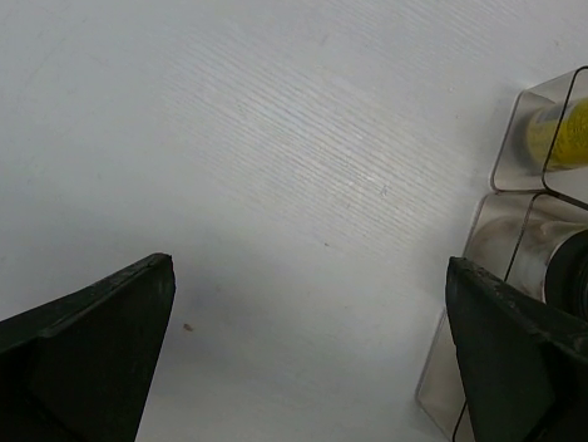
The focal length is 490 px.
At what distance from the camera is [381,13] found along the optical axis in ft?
1.048

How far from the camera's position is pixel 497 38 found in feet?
1.077

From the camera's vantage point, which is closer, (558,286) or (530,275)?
(558,286)

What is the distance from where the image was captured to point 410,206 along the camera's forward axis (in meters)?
0.326

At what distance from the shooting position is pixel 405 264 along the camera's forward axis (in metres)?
0.328

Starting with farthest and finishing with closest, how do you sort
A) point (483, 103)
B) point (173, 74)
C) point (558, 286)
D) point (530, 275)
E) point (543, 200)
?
point (483, 103)
point (173, 74)
point (543, 200)
point (530, 275)
point (558, 286)

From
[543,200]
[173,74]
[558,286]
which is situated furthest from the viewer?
[173,74]

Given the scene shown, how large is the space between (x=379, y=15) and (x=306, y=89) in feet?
0.231

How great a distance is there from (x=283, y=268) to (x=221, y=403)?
0.095 metres

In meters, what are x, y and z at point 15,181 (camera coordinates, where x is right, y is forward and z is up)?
(-0.165, 0.301, 0.024)

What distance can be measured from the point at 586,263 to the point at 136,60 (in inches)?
10.83

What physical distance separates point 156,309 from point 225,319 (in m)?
0.181

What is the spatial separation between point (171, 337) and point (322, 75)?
19.1 centimetres

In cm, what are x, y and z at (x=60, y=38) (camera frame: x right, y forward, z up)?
(-14.0, 30.0, 11.0)

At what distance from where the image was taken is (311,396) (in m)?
0.324

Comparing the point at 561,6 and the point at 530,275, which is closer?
the point at 530,275

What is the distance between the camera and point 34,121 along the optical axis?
30.1 cm

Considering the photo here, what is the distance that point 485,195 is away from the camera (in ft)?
1.087

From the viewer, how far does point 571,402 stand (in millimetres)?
71

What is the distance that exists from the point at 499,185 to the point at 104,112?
26.0cm

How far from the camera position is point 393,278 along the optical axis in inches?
12.87

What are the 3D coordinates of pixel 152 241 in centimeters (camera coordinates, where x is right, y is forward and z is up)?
(-8.7, 31.0, -1.3)

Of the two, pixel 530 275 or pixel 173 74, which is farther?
pixel 173 74
